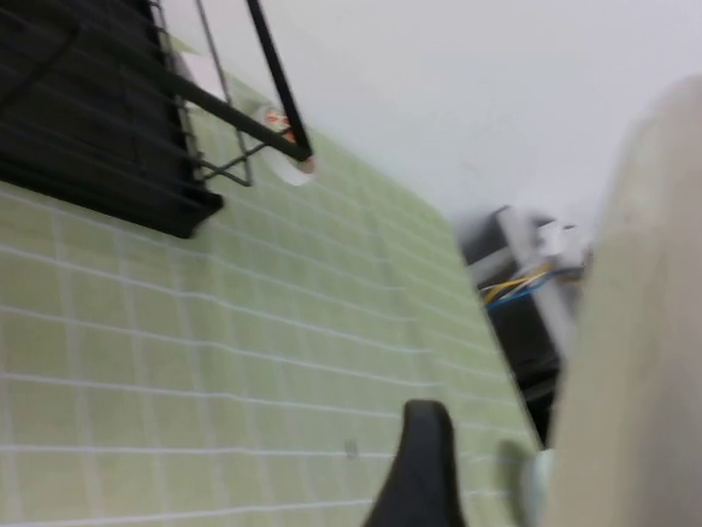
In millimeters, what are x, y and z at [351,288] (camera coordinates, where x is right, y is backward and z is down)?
(0, -803, 28)

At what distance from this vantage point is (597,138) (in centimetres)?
117.4

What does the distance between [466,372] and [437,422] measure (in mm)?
866

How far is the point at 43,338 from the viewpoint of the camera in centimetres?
44.5

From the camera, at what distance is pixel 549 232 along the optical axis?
129.1 centimetres

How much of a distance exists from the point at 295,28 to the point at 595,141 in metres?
0.583

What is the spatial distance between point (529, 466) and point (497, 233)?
507 mm

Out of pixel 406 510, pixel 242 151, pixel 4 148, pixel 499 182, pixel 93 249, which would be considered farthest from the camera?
pixel 499 182

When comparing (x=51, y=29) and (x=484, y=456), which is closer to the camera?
(x=51, y=29)

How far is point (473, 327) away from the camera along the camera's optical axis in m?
1.062

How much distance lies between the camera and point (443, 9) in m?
0.860

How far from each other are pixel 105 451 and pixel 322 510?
196mm

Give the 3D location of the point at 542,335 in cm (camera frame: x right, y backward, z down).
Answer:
(35.9, -135.9, 13.6)

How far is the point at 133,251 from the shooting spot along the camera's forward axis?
549 millimetres

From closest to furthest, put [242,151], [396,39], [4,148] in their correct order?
[4,148] < [242,151] < [396,39]

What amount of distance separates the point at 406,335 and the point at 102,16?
18.25 inches

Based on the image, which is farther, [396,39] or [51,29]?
[396,39]

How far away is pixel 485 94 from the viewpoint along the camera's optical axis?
3.308ft

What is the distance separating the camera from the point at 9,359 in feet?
1.373

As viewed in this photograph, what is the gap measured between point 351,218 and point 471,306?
0.296 meters

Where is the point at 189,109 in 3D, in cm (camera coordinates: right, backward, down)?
(-15.7, -71.7, -15.1)

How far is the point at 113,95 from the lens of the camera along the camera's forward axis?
0.579 m
